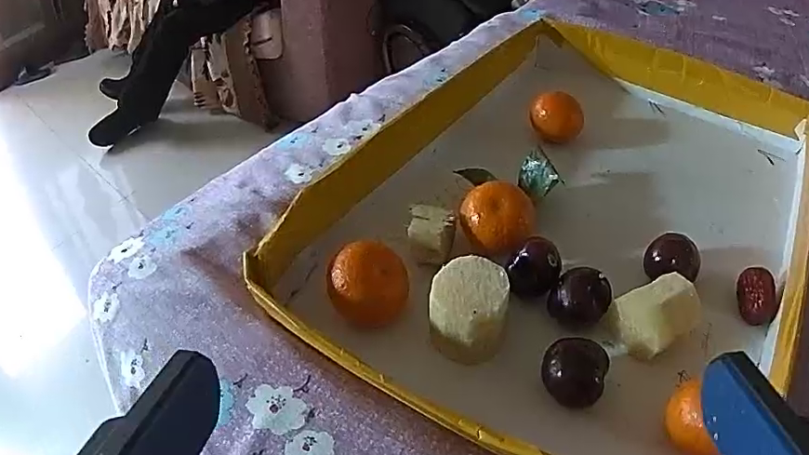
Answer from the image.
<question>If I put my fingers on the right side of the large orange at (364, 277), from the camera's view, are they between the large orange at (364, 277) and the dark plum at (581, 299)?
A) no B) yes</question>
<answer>B)</answer>
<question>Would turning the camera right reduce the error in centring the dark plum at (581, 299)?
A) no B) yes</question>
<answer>B)</answer>
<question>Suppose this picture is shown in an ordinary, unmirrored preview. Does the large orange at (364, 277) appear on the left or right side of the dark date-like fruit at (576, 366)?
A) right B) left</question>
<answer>B)</answer>
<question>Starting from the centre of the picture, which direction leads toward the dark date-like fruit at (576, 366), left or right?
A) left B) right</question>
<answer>B)</answer>
